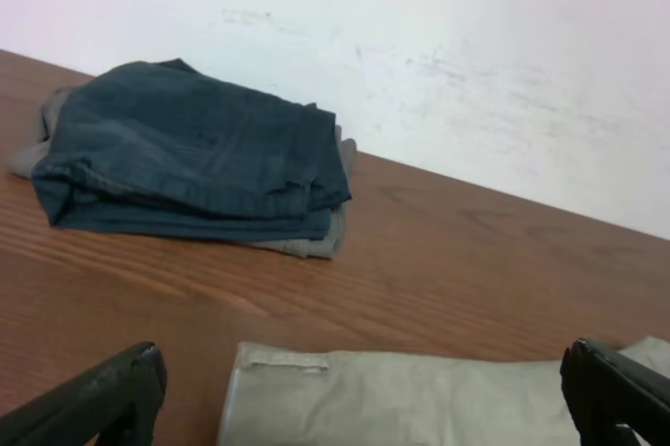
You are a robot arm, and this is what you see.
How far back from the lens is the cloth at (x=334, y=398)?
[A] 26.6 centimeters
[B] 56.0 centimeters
A
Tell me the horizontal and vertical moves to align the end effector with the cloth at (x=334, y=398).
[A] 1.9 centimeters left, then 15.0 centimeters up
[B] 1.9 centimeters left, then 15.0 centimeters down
B
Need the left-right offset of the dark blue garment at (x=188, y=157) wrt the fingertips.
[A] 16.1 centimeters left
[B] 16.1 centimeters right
A
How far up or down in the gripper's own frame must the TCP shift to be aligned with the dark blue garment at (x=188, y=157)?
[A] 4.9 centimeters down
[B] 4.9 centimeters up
A
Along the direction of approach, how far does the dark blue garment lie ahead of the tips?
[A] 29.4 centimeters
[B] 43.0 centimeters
A
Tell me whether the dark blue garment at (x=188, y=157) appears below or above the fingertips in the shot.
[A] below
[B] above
B
